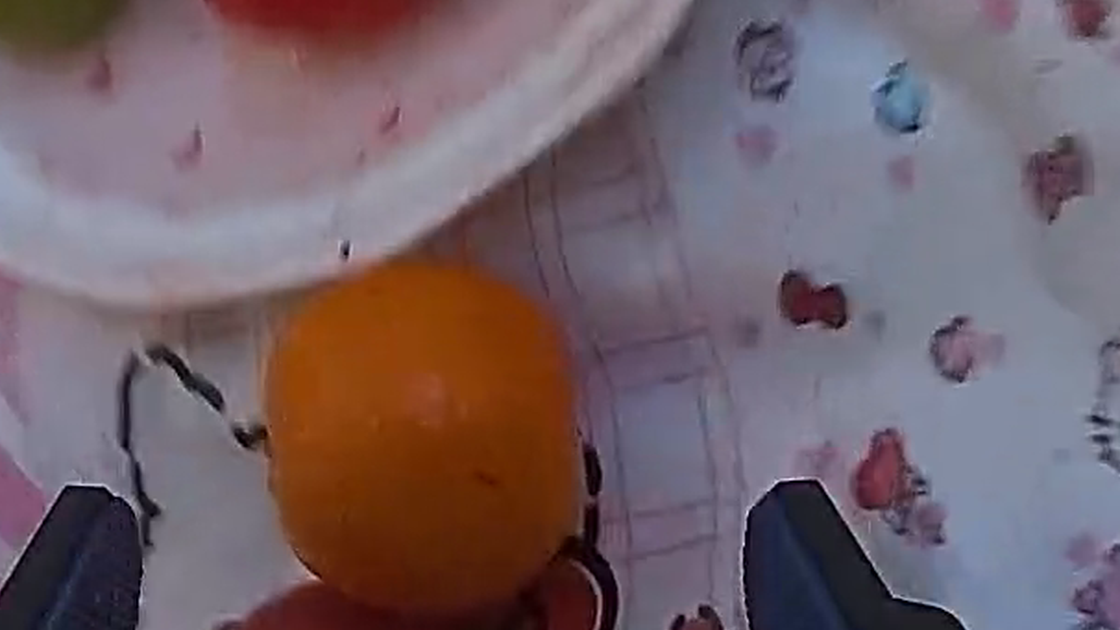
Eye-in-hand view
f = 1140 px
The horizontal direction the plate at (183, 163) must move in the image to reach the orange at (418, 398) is right.
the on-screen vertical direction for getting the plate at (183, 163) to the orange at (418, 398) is down
